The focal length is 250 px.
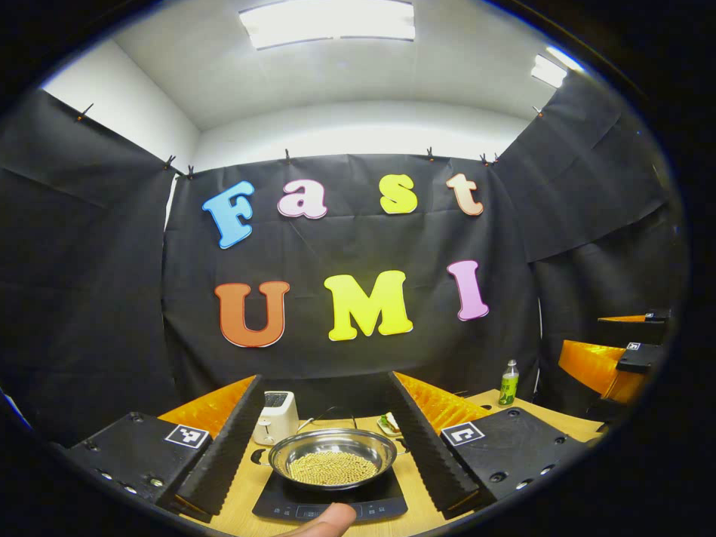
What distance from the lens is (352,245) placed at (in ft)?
3.411

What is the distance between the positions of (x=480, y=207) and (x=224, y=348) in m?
1.434

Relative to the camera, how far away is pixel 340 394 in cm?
80.9

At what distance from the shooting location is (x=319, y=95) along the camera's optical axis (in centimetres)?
175.9

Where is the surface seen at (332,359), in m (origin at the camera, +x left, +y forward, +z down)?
(0.091, 0.861, 0.395)

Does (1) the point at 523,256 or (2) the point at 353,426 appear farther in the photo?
(1) the point at 523,256

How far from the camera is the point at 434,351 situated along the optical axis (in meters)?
0.900

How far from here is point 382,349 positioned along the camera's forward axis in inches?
35.00

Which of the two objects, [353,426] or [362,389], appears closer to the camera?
[353,426]

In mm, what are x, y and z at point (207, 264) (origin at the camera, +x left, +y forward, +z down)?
(646, 893, -24)

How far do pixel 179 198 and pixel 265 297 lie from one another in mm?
785

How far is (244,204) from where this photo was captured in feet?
3.339

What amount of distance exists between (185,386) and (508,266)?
159.1 centimetres

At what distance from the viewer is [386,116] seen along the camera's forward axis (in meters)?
1.765

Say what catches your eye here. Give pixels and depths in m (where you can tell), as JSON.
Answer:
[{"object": "green bottle", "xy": [508, 382], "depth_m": 0.600}, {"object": "induction cooktop", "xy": [323, 499]}, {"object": "toaster", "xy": [275, 416], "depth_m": 0.494}]

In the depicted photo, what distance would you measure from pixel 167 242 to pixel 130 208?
288 mm

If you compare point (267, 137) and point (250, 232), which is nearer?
point (250, 232)

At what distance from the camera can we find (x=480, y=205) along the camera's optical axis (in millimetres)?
1153
